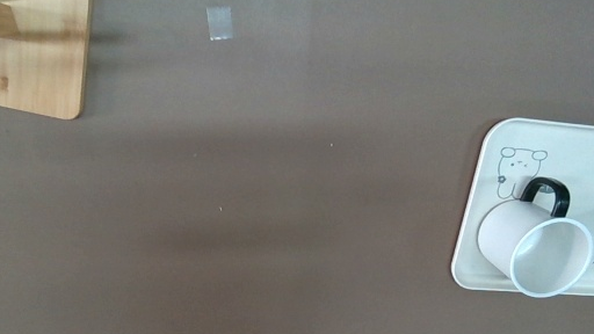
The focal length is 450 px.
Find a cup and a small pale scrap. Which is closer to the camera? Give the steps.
Cup: at (541, 248), depth ≈ 55.9 cm
Small pale scrap: at (218, 14), depth ≈ 44.9 cm
Depths: 44.9 < 55.9
Closer: small pale scrap
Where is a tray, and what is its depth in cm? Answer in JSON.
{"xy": [592, 159], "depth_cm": 53.9}
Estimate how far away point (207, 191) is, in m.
0.513
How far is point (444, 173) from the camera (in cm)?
53.0
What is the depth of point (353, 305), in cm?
58.4
